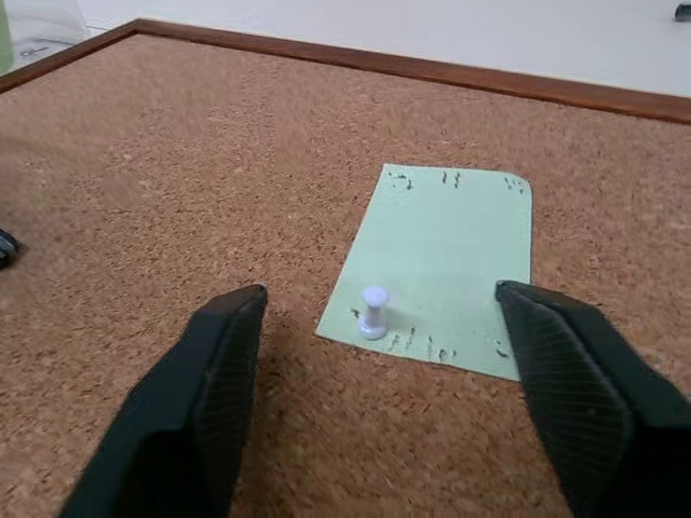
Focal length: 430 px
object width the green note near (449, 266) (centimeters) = 5.0
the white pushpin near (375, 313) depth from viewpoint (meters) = 0.101
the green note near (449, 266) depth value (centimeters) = 11.8
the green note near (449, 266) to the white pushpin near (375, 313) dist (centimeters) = 3.0
